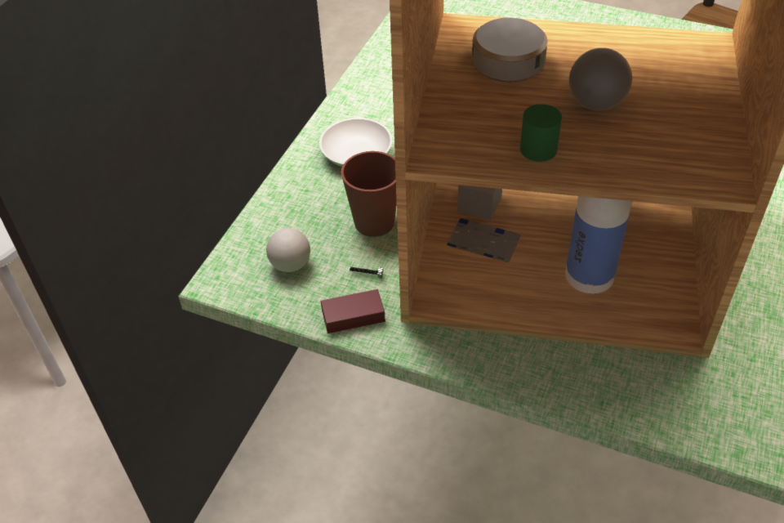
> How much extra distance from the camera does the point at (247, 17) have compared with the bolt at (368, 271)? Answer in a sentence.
My estimate is 42.9 cm.
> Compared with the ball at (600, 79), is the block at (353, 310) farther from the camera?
Yes
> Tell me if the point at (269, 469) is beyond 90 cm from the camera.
Yes
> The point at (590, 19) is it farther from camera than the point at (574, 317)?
Yes
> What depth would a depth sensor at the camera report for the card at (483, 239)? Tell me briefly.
Roughly 119.0 cm.
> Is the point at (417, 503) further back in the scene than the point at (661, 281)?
Yes
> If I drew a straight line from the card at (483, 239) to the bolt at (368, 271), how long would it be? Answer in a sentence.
The distance is about 15.9 cm.
